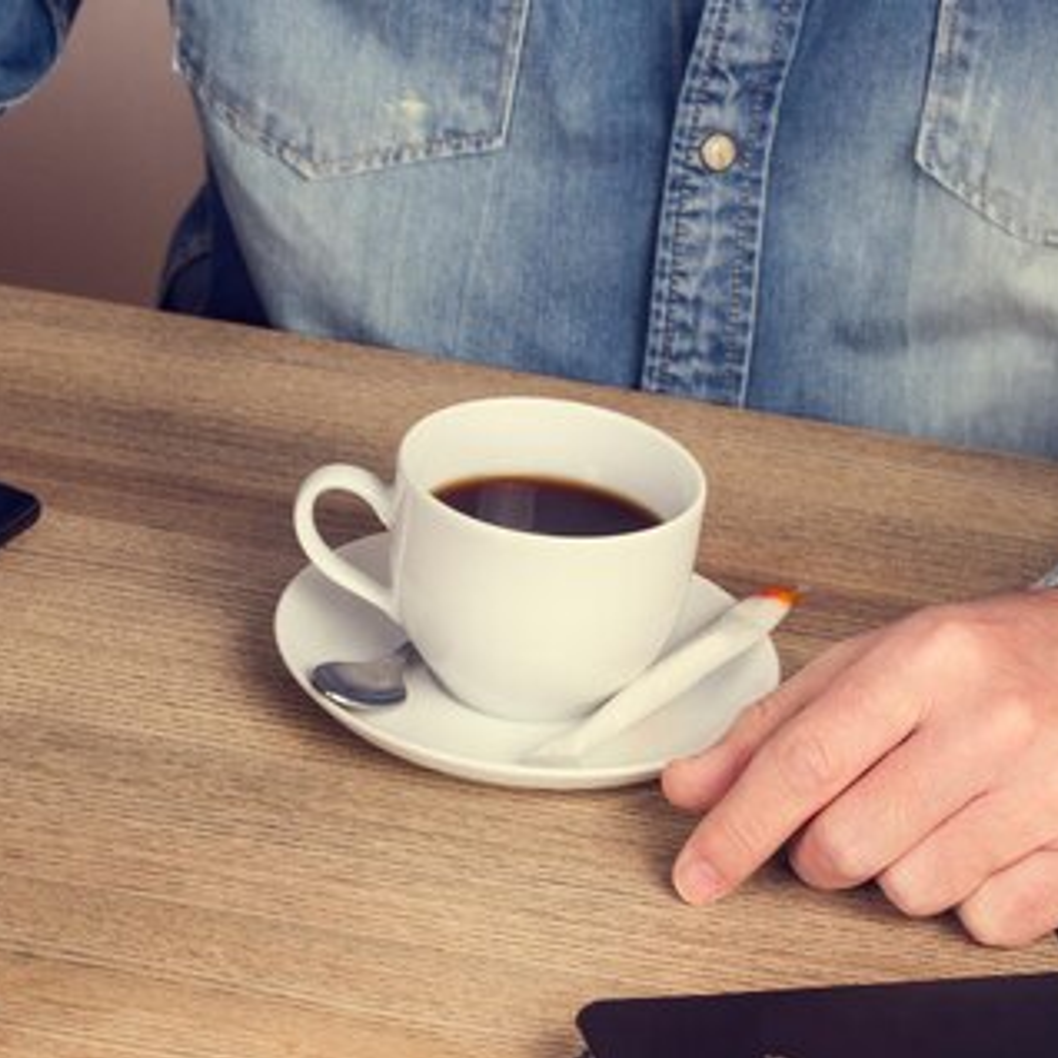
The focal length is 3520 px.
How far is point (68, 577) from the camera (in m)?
1.05
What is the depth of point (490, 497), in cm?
102.0
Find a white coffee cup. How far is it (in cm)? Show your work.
Pixel: (524, 577)
Edge pixels: (294, 524), (690, 573)
Apparent span = √((690 − 294)² + (573 − 524)²) = 399 px
Actual span ≈ 11.1 cm
Depth = focal length × actual span / apparent span = 3520 × 11.1 / 399 = 97.9 cm
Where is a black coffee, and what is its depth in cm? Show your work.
Pixel: (547, 507)
Edge pixels: (437, 490), (660, 520)
Apparent span = √((660 − 437)² + (520 − 490)²) = 225 px
Actual span ≈ 6.5 cm
Depth = focal length × actual span / apparent span = 3520 × 6.5 / 225 = 101.7 cm
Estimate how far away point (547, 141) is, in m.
1.32
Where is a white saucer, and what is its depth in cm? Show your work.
Pixel: (497, 736)
Edge pixels: (277, 650), (730, 723)
Apparent span = √((730 − 277)² + (723 − 650)²) = 459 px
Actual span ≈ 13.0 cm
Depth = focal length × actual span / apparent span = 3520 × 13.0 / 459 = 99.7 cm
